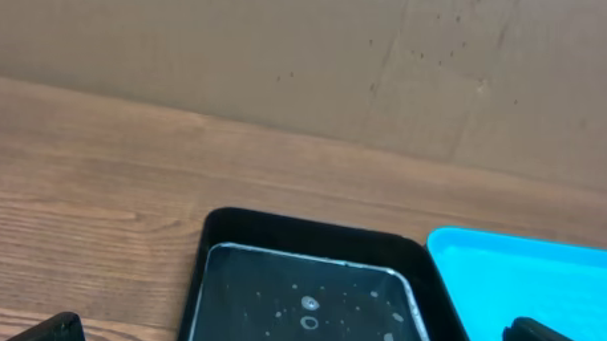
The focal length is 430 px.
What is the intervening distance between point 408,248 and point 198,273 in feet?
0.57

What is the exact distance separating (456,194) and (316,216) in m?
0.22

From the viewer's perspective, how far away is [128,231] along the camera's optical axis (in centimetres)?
35.5

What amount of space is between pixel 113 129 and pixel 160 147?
0.06m

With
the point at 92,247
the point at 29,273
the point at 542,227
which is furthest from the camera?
the point at 542,227

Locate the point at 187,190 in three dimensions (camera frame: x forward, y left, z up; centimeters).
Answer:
(42.9, 11.6, -2.0)

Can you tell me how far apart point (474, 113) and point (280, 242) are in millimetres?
405

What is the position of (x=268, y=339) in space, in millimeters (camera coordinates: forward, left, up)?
(285, 23, -113)

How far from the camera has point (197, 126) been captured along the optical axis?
559 mm

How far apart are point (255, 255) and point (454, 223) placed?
0.26 metres

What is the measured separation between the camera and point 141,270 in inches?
12.64

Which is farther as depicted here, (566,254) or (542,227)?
(542,227)

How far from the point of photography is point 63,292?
0.939 feet

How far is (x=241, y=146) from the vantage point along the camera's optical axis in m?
0.54

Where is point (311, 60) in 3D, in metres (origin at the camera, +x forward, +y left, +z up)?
(0.580, -0.010, 0.146)

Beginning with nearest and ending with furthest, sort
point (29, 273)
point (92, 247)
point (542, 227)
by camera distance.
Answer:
point (29, 273)
point (92, 247)
point (542, 227)

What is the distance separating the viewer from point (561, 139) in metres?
0.66

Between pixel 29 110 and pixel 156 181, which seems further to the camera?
pixel 29 110

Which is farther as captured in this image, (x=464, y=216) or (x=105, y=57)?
(x=105, y=57)

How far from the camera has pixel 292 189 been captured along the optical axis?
477 millimetres

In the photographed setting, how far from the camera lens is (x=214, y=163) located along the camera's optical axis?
1.597 ft

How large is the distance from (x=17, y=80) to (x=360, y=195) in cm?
47.2

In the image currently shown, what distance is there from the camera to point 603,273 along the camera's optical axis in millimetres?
470
